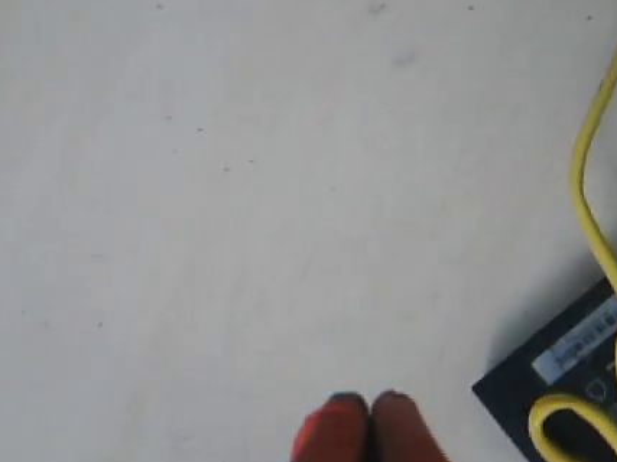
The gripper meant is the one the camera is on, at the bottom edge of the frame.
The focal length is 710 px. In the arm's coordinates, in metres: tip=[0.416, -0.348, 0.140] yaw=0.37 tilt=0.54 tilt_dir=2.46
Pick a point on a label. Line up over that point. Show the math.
Label: at (604, 322)
Spot straight below the gripper: (476, 387)
Error right in the image ≈ 0.042 m
Error up in the image ≈ 0.022 m
Image right, in the arm's axes = (cos(yaw), sin(yaw)) = (cos(0.37), sin(0.37)) = (0.932, 0.362)
Image up, in the arm's axes = (-sin(yaw), cos(yaw)) = (-0.362, 0.932)
Move = error right · image right + error up · image up = 0.042 · (0.932, 0.362) + 0.022 · (-0.362, 0.932) = (0.031, 0.036) m
New position = tip + move = (0.416, -0.348) + (0.031, 0.036) = (0.447, -0.312) m
Length of the move = √(0.031² + 0.036²) = 0.048 m
Already lined up (within 0.02 m)? 0.048 ≥ 0.02, so no
